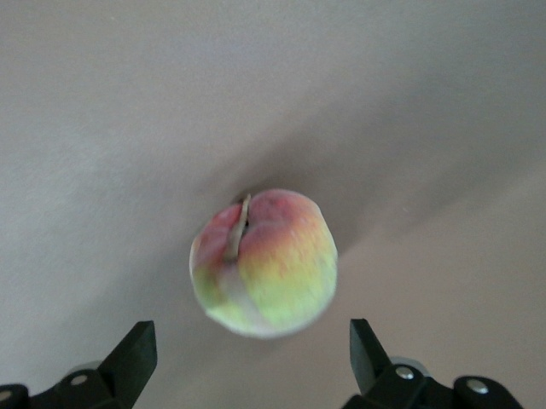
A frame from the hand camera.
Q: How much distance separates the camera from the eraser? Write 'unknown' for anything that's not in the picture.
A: unknown
